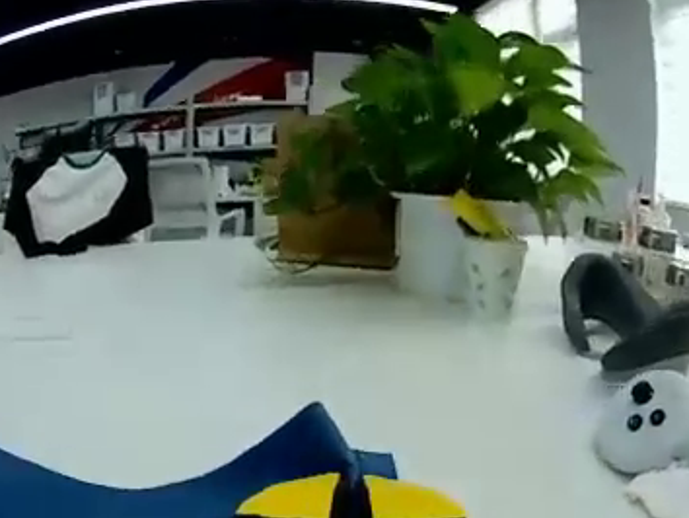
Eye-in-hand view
As seen in the photo, which lies farther from the camera: point (670, 189) or point (536, 300)?
Point (670, 189).

How far does point (555, 100) lie from the point of view of this shot (centimeters)? Roughly is fine.
39 cm.

Could you estimate how far point (596, 511) is from the camera (centimeters)? Roughly is fine.
15 cm.

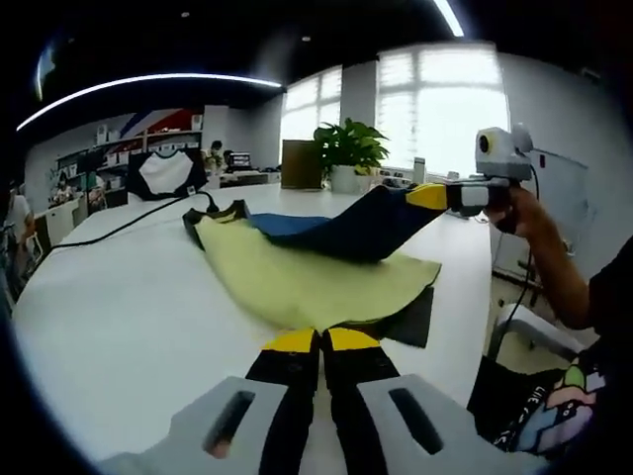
As seen in the photo, which lies farther from the camera: point (233, 159) or point (400, 352)?
Point (233, 159).

How far does point (434, 151) lie from the point of view of this shot (centimeters)? Roughly is fine.
201 cm.

Could you estimate how far point (379, 86) is from the camera (centimeters)? Roughly is fine.
226 cm.

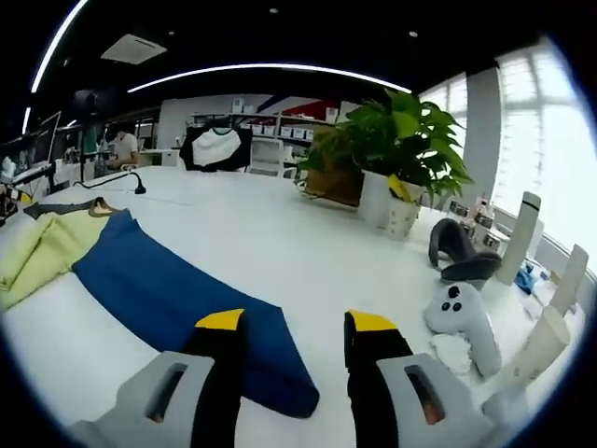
As seen in the photo, which lies farther from the camera: point (356, 157) or point (321, 168)?
Point (321, 168).

How far does point (144, 120) lie from the point of view of this shot (centimeters)? Roughly is fine.
457 cm.

Could you estimate how far point (256, 135) is from the camera (centimeters)? Roughly is fine.
475 cm.

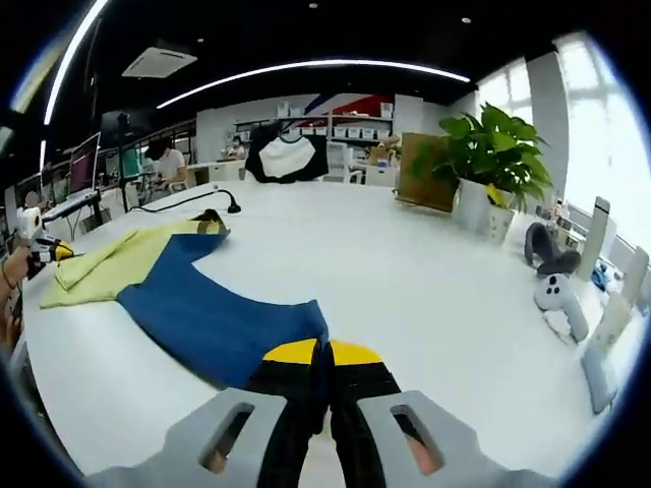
As seen in the photo, which lies farther from the camera: point (467, 339) or point (376, 238)?
Point (376, 238).

How far does point (442, 322) lie from the point of view of this shot (centimeters)? Roughly is fine.
19 cm.

Could you estimate how far point (407, 309) is from the camera (centimeters)? Roughly is fine.
22 cm.

